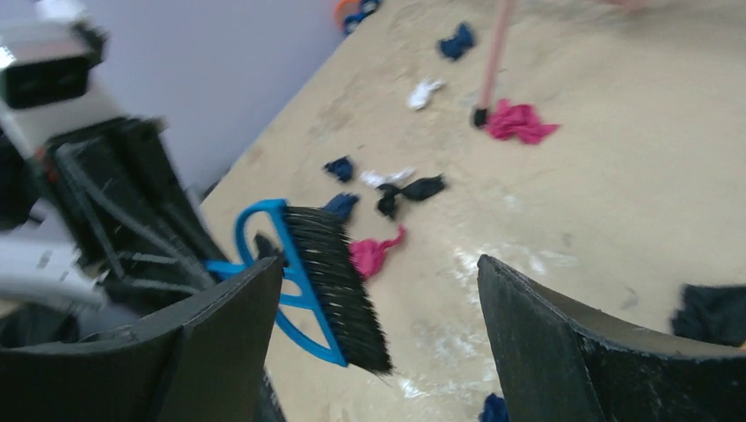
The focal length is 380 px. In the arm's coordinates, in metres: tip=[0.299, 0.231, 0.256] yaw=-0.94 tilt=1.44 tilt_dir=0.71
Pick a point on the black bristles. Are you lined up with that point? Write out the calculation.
Black bristles: at (340, 281)
Where the gripper would land, going straight down: (529, 384)
Gap right in the image ≈ -0.032 m
Gap up in the image ≈ 0.016 m
Image right, in the arm's axes = (cos(yaw), sin(yaw)) = (cos(-0.94), sin(-0.94)) = (0.590, -0.808)
Image up, in the arm's axes = (-sin(yaw), cos(yaw)) = (0.808, 0.590)
Move = gap right · image right + gap up · image up = -0.032 · (0.590, -0.808) + 0.016 · (0.808, 0.590) = (-0.006, 0.035) m
Target = tip + move = (0.299, 0.231) + (-0.006, 0.035) = (0.293, 0.266) m
Distance to move = √((-0.006)² + 0.035²) = 0.036 m
Lined up (within 0.02 m)? 0.036 ≥ 0.02, so no
